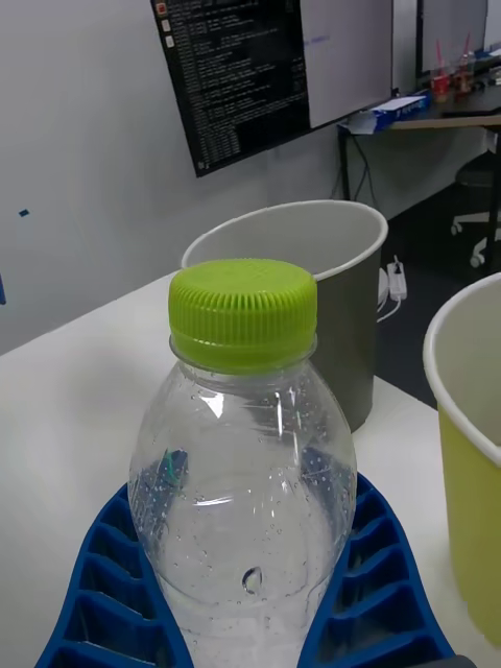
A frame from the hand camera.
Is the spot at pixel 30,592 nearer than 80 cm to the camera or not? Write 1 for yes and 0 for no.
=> 1
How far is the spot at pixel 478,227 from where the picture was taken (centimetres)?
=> 227.7 cm
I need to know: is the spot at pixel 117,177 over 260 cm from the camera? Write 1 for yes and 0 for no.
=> 0
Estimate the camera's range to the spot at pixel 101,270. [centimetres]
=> 174.5 cm
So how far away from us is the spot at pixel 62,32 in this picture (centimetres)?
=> 135.0 cm
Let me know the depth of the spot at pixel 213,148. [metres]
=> 1.462 m
